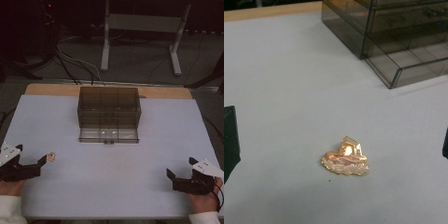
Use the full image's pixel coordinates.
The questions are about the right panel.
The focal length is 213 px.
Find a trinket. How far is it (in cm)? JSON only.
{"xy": [345, 157], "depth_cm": 18.0}
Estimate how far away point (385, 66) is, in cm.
26.1
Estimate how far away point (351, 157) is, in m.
0.181
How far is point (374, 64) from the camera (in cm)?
28.0
